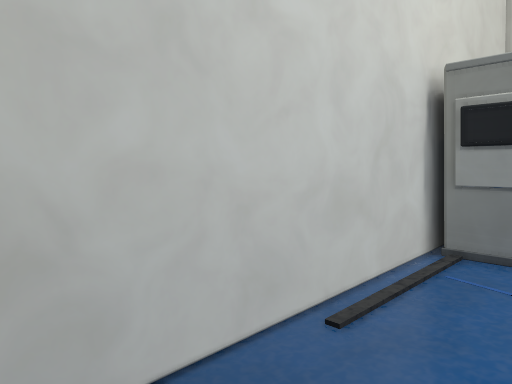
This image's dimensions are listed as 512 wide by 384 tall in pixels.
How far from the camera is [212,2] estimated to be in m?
1.514

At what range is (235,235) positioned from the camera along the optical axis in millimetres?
1643

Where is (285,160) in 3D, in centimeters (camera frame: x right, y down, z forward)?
(13.1, -14.0, 181.7)

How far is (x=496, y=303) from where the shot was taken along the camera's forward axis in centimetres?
193.9

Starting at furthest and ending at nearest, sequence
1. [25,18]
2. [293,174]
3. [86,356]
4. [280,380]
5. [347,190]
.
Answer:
[347,190], [293,174], [280,380], [86,356], [25,18]

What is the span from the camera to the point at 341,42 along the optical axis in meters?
2.048

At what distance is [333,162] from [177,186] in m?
0.906

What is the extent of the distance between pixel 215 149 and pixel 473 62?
1.817 meters

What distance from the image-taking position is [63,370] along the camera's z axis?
121.8 centimetres

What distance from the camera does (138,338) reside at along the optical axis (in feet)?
4.520

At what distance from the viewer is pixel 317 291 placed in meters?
2.014

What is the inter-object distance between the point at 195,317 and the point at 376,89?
1567mm

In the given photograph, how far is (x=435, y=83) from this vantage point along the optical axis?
2763mm

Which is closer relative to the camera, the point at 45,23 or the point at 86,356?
the point at 45,23

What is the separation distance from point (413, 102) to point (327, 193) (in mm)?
1011

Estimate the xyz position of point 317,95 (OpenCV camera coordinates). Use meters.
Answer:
(0.292, -0.458, 1.943)

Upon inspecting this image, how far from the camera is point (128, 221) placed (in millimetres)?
1334

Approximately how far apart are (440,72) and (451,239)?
113.8 cm

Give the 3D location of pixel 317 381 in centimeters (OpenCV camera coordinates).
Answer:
(20.9, 64.4, 139.0)

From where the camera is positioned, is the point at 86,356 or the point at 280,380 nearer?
the point at 86,356

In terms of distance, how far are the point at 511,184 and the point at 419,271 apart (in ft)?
2.408

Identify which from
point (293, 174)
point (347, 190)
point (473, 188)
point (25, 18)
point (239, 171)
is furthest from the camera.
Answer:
point (473, 188)

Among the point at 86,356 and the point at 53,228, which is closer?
the point at 53,228
